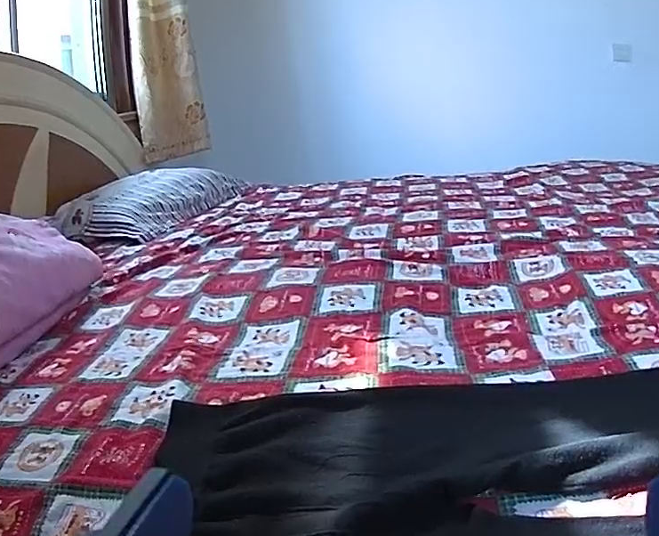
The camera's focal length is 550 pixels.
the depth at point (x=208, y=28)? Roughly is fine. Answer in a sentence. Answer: Its depth is about 8 feet.
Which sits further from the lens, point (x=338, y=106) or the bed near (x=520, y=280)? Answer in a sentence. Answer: Point (x=338, y=106) is further.
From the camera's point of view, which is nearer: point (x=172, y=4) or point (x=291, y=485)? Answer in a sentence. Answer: The closer one is point (x=291, y=485).
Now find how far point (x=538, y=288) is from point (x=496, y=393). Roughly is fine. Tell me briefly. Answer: approx 1 foot
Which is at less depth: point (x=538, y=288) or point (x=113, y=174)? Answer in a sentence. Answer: The closer one is point (x=538, y=288).
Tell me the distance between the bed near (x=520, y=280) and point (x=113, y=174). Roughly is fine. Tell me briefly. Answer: 4 feet
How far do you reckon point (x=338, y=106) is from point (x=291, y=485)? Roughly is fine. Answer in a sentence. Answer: I'd say 7 feet.
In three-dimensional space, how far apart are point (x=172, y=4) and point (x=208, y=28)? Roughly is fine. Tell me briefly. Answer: 2 feet or so.
